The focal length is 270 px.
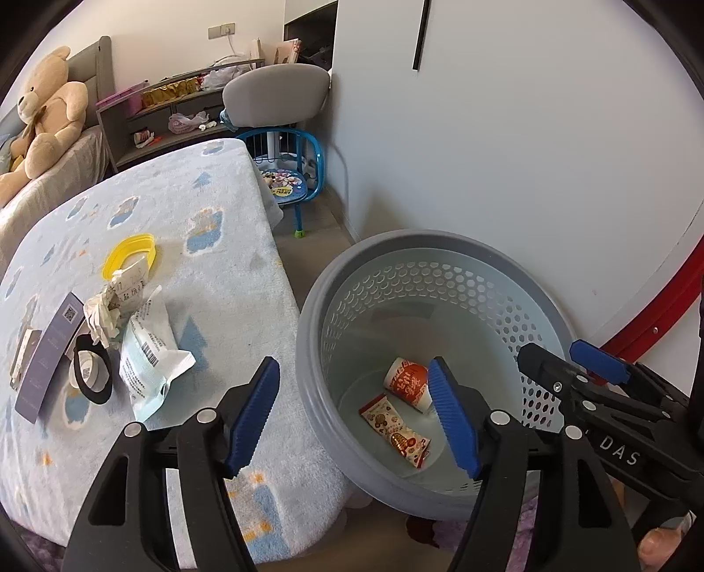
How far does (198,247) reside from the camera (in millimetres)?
260

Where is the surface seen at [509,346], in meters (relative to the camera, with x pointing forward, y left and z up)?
(0.288, -0.190, -0.056)

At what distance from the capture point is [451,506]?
113 mm

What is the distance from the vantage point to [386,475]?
12.4cm

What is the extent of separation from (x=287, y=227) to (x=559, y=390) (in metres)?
0.994

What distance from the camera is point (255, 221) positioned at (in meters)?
0.292

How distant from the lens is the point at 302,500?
0.446ft

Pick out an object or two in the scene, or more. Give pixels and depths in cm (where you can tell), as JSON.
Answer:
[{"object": "pale blue patterned cover", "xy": [211, 272], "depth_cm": 24.0}, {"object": "red-and-white paper cup", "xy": [407, 383], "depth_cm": 37.7}, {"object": "black ring", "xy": [93, 370]}, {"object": "white plastic wrapper", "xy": [148, 352], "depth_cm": 14.8}, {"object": "yellow lid", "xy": [128, 250], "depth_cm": 24.3}, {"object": "red hoop", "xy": [660, 303]}]

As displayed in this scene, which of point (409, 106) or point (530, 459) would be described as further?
point (409, 106)

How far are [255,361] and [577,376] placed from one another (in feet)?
0.678

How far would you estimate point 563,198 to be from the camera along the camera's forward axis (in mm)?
237

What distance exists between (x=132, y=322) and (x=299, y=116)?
894 mm

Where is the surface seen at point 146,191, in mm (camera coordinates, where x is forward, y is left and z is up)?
(335, 356, 187)

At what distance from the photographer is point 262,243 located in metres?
0.269

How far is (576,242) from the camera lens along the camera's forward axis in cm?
23.9

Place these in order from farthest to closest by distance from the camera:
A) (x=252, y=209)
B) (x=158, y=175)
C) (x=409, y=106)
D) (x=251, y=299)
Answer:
1. (x=409, y=106)
2. (x=158, y=175)
3. (x=252, y=209)
4. (x=251, y=299)

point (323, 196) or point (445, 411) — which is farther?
point (323, 196)

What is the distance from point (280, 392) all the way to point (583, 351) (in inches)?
9.15
